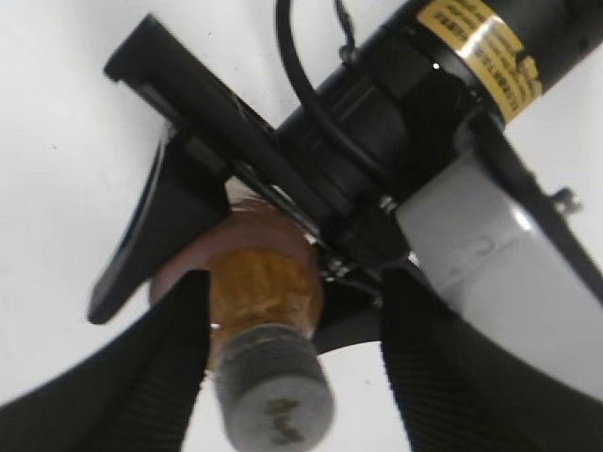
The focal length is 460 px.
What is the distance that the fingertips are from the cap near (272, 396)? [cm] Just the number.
2.4
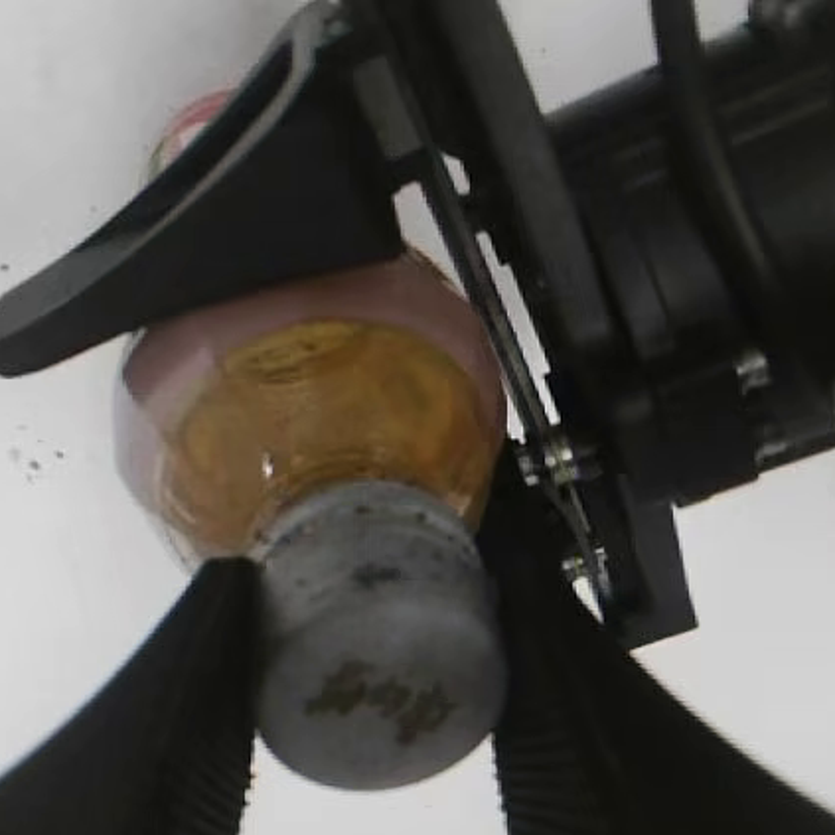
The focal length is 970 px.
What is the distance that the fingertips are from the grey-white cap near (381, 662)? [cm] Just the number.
2.0
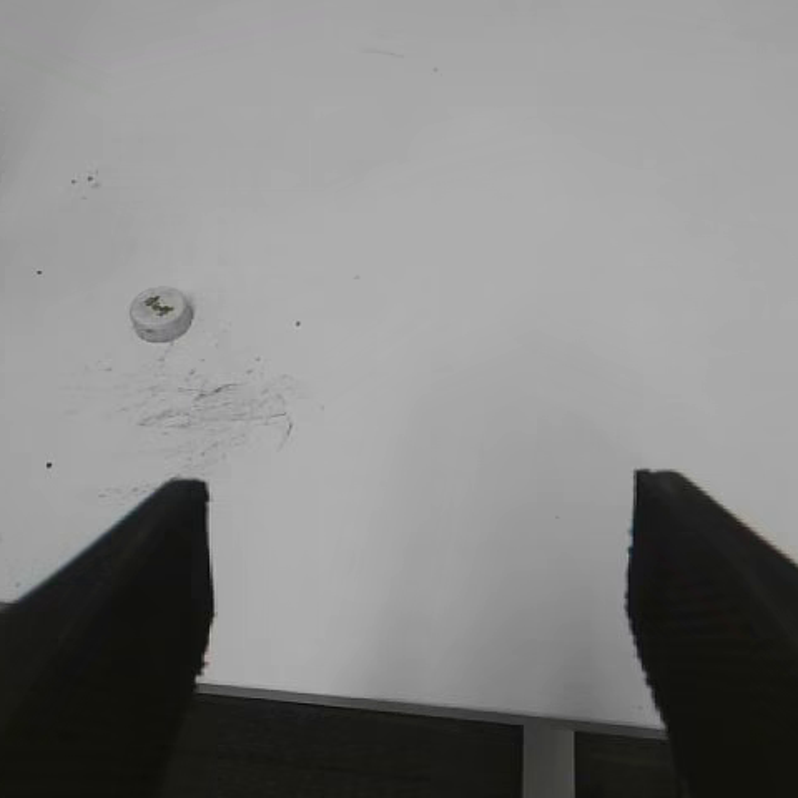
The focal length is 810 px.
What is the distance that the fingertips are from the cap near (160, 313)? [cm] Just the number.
33.8
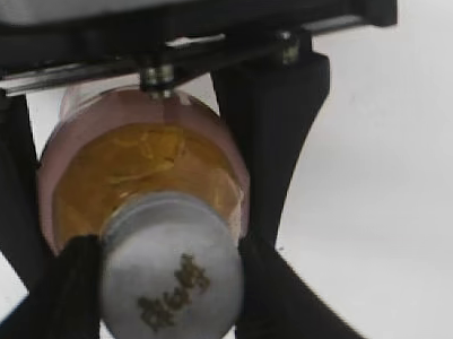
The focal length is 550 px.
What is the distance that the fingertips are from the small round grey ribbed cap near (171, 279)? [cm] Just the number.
1.9
